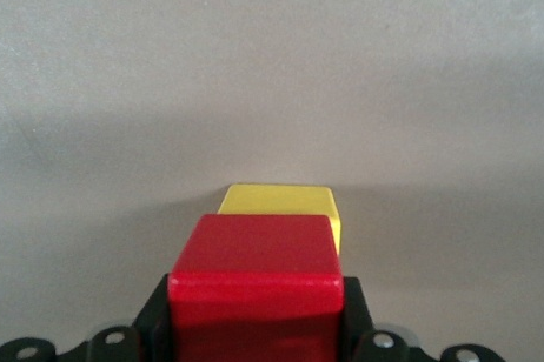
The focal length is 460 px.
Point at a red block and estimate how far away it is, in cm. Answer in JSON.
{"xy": [256, 282], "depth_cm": 12.7}
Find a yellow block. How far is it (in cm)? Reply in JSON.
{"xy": [245, 199], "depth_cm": 21.1}
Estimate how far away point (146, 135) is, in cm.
22.6
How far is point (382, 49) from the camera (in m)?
0.218
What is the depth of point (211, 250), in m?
0.143
